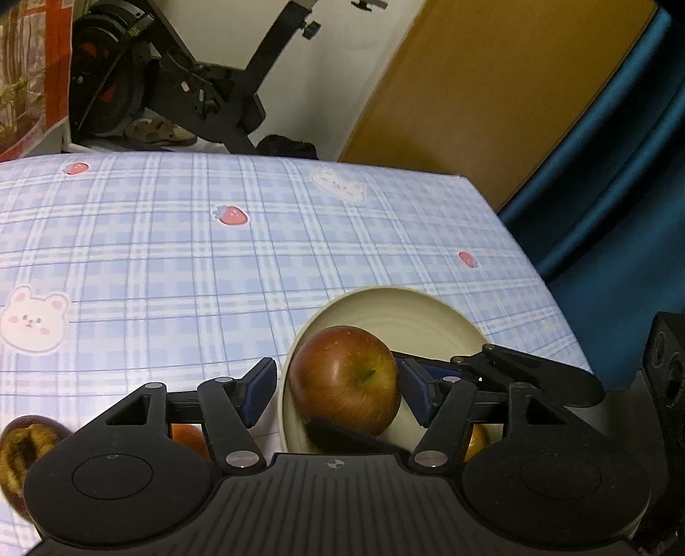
range to the spot at (519, 428): 6.4 centimetres
range to the spot at (327, 149): 116.1 centimetres
range to the spot at (242, 197): 26.8 centimetres
range to the spot at (137, 497): 4.1 centimetres
